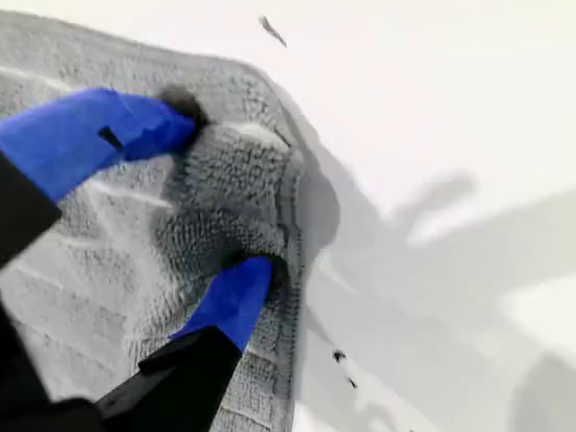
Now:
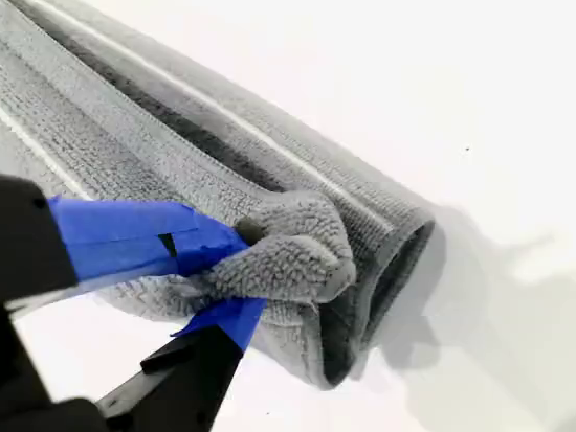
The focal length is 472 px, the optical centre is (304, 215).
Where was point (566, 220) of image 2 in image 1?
out of view
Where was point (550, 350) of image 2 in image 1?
out of view
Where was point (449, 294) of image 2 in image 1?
out of view
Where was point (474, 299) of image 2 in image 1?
out of view
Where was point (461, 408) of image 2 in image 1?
out of view
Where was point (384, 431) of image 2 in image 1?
out of view
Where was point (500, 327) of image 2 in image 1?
out of view
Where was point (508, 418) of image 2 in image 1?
out of view
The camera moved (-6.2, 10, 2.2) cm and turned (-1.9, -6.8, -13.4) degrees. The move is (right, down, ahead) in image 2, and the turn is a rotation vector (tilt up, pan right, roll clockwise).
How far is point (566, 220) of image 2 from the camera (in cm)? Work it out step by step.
In image 1: out of view, so can't triangulate
Depth by eye ≈ 14.7 cm
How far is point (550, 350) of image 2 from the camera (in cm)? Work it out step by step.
In image 1: out of view, so can't triangulate
Depth by eye ≈ 15.9 cm
